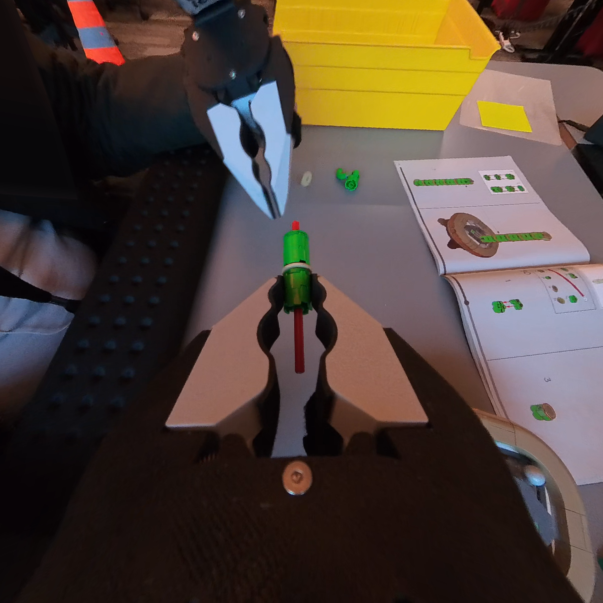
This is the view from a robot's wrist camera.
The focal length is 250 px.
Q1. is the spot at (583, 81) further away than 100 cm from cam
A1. nope

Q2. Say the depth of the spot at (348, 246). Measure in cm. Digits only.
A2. 29.1

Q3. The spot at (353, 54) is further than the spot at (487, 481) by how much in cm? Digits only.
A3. 25.9

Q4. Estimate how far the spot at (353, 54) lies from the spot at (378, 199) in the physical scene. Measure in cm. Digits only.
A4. 17.7

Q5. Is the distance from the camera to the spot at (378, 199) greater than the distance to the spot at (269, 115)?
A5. yep

